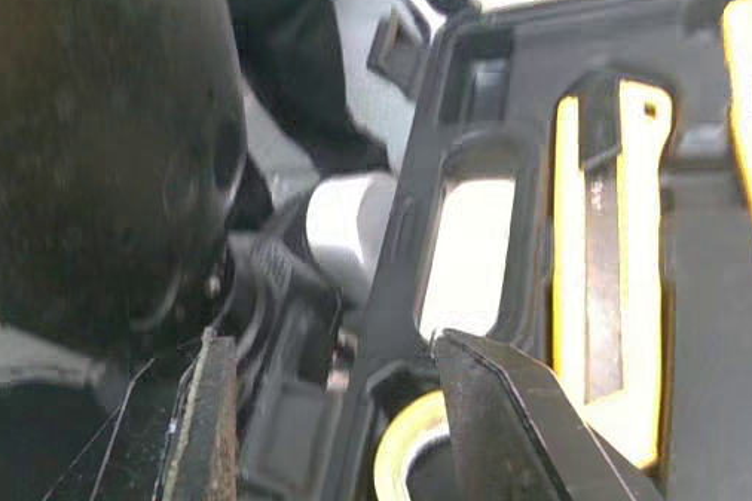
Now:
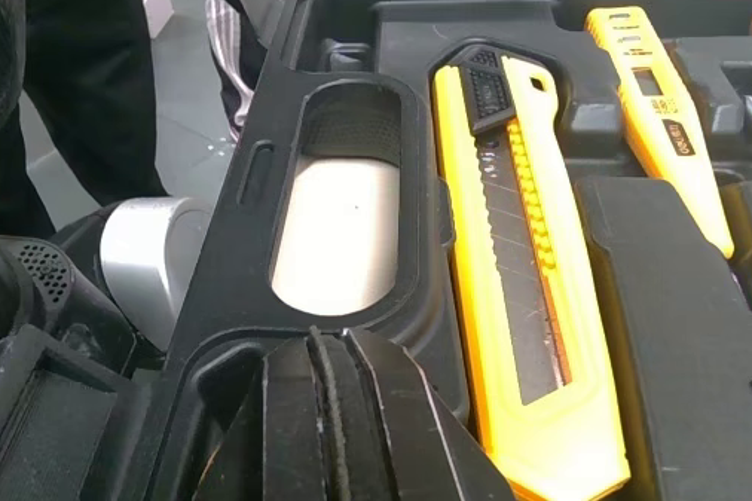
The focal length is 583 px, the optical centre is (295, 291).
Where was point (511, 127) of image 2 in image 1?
[619, 159]
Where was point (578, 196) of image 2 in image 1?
[662, 231]
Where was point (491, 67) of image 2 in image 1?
[608, 98]
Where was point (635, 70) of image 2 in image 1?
out of view
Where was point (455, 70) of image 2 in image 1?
[575, 102]
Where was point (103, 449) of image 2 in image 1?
[320, 426]
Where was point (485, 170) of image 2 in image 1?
[591, 201]
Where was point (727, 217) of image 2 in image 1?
out of view
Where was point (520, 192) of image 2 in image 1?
[618, 222]
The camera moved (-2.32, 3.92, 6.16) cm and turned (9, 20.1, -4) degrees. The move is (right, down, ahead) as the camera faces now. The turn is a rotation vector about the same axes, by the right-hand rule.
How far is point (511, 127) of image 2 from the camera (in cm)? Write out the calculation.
Match in image 1: (619, 159)
Lens distortion: small
Without the rotation = (619, 159) rotated by (-9, -20.1, 4) degrees = (387, 276)
Shift in y = 276 − 127 = 149 px
Pixels from centre = 276 − 291 = -15 px
Depth = (focal length × move down − pixels from centre × move ahead) / shift = (583 × 3.92 − (-15) × 6.16) / 149 = (2285.36 − (-92.4)) / 149 = 2377.76 / 149 = 16.0 cm
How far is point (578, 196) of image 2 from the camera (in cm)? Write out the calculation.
Match in image 1: (662, 231)
Lens distortion: small
Without the rotation = (662, 231) rotated by (-9, -20.1, 4) degrees = (419, 341)
Shift in x = 419 − 578 = -159 px
Pixels from centre = 419 − 295 = 124 px
Depth = (focal length × move right − pixels from centre × move ahead) / shift = (583 × (-2.32) − 124 × 6.16) / (-159) = (-1352.56 − 763.84) / (-159) = -2116.4 / (-159) = 13.3 cm
